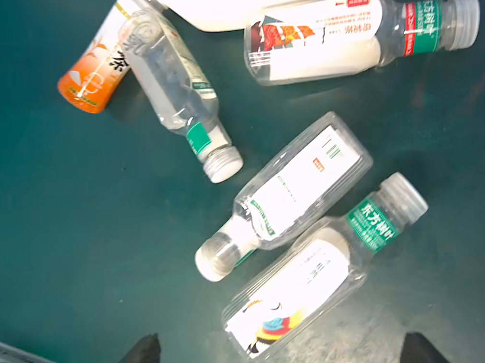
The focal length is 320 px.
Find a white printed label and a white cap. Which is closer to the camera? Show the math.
White printed label: pixel (280, 201), depth ≈ 29.8 cm
White cap: pixel (465, 2), depth ≈ 26.6 cm
Comparison: 26.6 < 29.8
Answer: white cap
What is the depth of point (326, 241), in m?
0.267
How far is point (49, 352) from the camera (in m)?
0.459
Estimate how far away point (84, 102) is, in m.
0.425
